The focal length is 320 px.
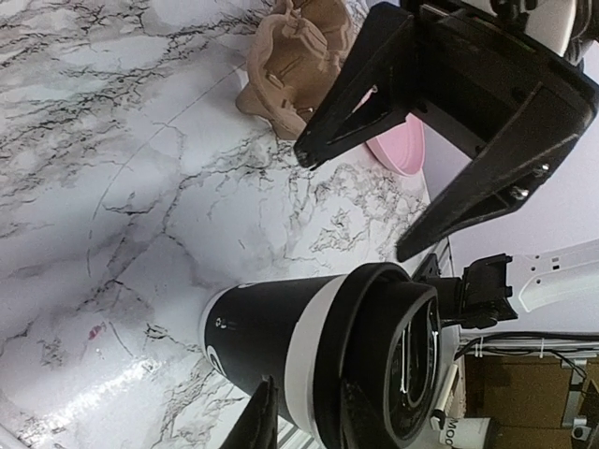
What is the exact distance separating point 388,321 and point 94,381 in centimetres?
14.9

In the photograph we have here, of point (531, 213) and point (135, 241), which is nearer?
point (135, 241)

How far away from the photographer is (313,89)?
0.857 feet

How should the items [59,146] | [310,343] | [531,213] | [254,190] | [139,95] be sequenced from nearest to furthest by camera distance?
[310,343], [59,146], [139,95], [254,190], [531,213]

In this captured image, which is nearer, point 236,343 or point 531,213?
point 236,343

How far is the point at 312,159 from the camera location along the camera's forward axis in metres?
0.133

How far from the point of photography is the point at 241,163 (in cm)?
22.0

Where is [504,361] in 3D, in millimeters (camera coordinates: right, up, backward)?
(1528, -1006, -1967)

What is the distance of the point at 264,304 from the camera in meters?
0.139

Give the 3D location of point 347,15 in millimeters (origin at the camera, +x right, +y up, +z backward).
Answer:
(46, 235, -288)

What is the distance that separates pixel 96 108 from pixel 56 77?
0.032m

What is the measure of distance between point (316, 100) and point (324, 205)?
0.311 feet

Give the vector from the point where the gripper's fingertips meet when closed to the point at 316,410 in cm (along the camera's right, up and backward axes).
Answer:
(0.3, -0.6, 0.0)

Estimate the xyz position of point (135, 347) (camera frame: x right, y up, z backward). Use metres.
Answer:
(-0.094, -0.064, -0.149)

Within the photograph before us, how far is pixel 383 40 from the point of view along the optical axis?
0.359ft

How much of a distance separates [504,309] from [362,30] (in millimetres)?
353

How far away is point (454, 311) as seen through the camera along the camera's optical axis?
38.2cm

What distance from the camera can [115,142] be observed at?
15.2 cm

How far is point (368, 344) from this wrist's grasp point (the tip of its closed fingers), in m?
0.025

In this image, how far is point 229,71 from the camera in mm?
218

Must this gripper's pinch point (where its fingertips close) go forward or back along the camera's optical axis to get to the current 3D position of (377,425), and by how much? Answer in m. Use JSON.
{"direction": "back", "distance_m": 0.027}

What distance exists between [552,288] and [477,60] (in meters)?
0.306

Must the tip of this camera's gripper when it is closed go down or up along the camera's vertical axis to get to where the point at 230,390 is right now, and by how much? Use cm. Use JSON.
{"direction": "down", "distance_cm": 5.5}

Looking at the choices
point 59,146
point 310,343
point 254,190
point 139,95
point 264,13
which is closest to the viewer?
point 310,343

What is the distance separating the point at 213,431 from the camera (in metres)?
0.176

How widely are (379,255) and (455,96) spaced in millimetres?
248
